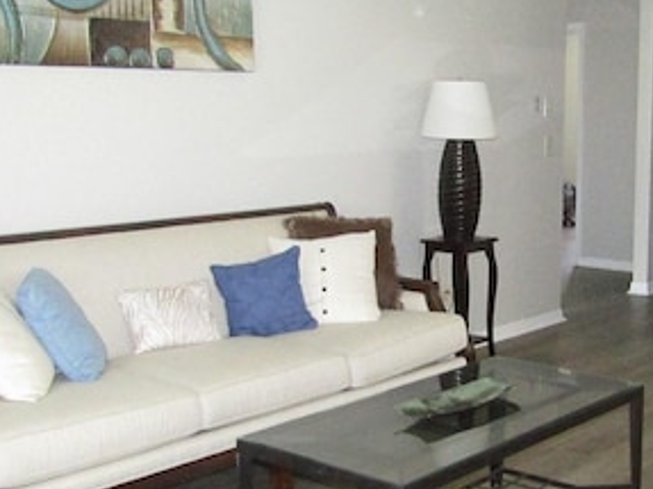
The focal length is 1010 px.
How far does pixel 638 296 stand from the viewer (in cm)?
714

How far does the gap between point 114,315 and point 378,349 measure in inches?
38.5

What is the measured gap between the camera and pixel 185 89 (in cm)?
430

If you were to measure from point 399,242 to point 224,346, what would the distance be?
1.72 metres

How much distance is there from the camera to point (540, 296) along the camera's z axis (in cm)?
623

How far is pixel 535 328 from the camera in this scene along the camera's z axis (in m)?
6.18

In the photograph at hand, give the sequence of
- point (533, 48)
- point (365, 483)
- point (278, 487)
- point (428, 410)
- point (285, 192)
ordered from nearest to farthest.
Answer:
point (365, 483) → point (428, 410) → point (278, 487) → point (285, 192) → point (533, 48)

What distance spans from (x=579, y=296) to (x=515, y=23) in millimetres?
2263

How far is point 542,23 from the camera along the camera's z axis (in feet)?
19.8

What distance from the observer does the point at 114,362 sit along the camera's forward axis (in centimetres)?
366

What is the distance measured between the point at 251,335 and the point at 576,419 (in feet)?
4.88

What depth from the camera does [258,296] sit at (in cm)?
403

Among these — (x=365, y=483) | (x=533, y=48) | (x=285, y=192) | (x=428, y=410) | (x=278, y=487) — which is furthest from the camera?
(x=533, y=48)

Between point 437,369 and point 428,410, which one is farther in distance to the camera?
point 437,369

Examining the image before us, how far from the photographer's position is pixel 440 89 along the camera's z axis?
500 cm

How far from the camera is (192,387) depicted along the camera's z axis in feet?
11.0

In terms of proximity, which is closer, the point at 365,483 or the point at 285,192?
the point at 365,483

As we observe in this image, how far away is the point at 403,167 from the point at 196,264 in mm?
1545

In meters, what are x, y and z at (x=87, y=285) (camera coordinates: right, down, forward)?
(-0.85, 0.15, 3.79)

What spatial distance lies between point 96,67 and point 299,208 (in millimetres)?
1125

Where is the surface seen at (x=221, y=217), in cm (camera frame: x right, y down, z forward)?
(-43, -11, 439)

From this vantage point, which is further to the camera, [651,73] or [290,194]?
[651,73]

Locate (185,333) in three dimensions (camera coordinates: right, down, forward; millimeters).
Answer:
(-516, 334, 3868)
